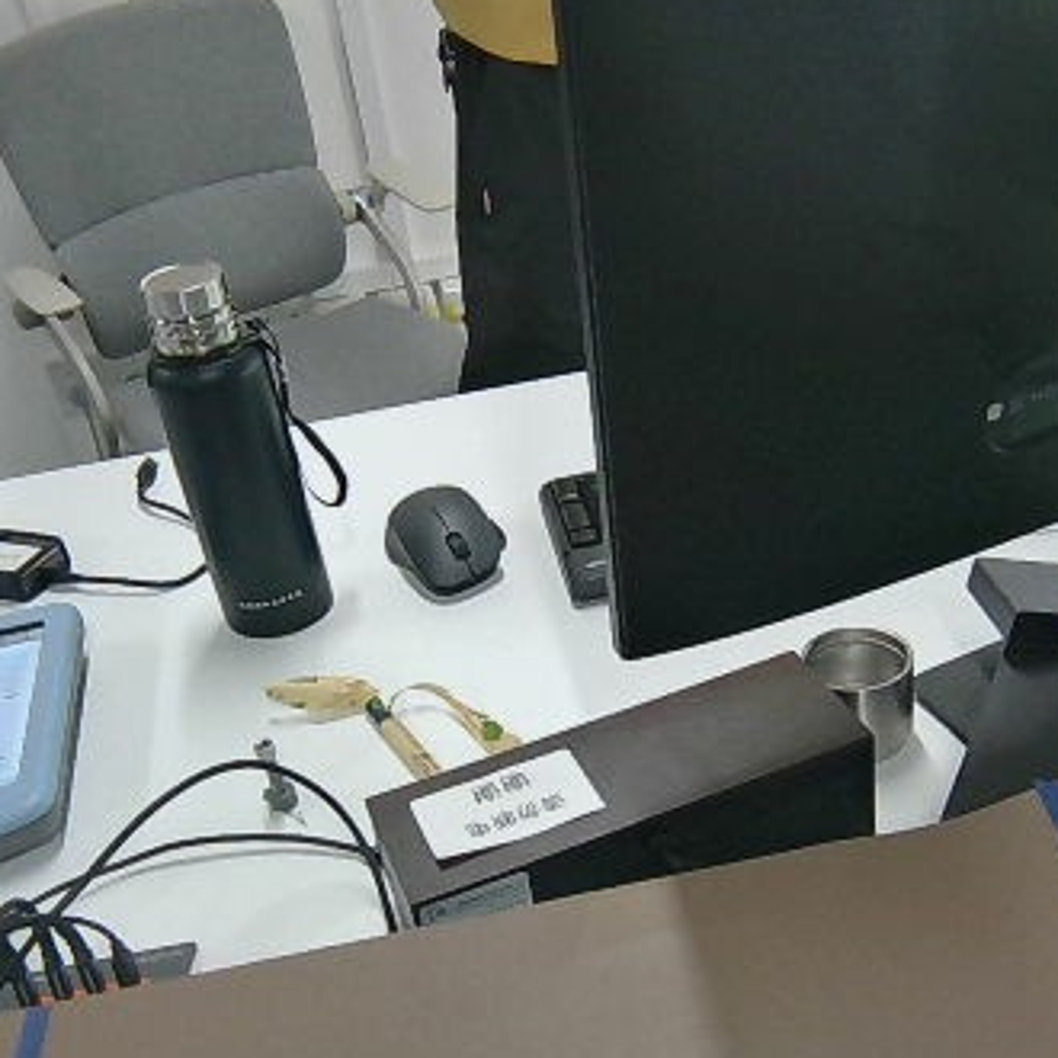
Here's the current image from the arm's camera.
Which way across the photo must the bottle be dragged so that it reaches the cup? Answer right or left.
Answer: Right
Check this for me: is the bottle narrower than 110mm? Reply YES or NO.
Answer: YES
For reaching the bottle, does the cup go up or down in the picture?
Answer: Up
